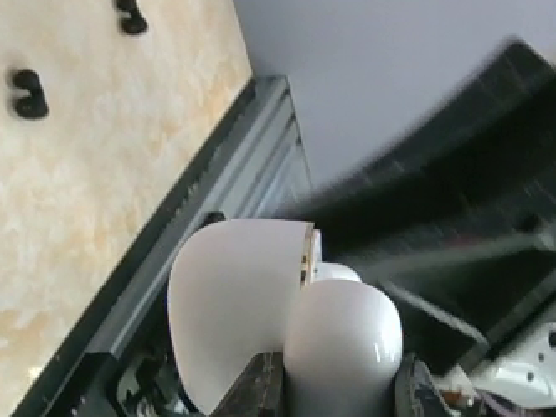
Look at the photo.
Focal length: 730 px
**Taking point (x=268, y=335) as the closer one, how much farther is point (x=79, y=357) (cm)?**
31.5 centimetres

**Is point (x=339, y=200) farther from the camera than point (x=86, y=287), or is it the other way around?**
point (x=86, y=287)

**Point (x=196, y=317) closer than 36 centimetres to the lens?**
yes

